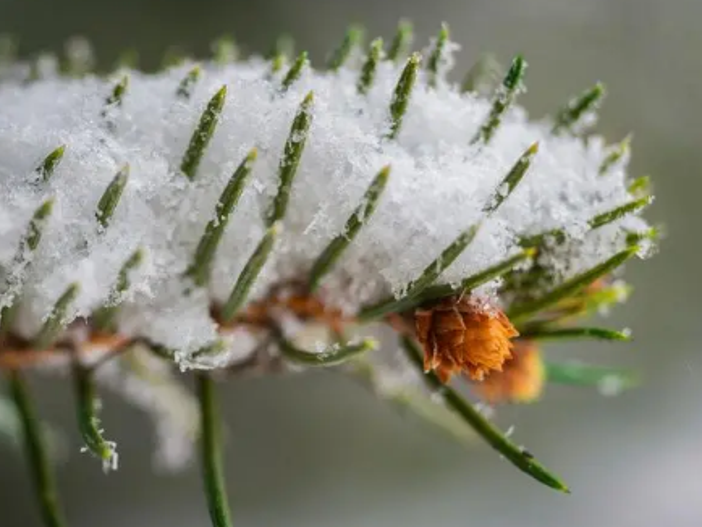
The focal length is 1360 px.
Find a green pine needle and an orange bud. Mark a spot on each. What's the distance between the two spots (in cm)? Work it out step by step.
Green pine needle: at (444, 288), depth ≈ 8.6 cm
Orange bud: at (463, 337), depth ≈ 8.5 cm
Difference in the image plane ≈ 0.3 cm
Depth difference = 8.6 - 8.5 = 0.1 cm
Straight-line distance = sqrt(difference in the image plane^2 + depth difference^2) = sqrt(0.3^2 + 0.1^2) = 0.3 cm
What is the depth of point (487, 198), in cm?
8.7
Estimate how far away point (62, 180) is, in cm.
8.9
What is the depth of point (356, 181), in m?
0.088
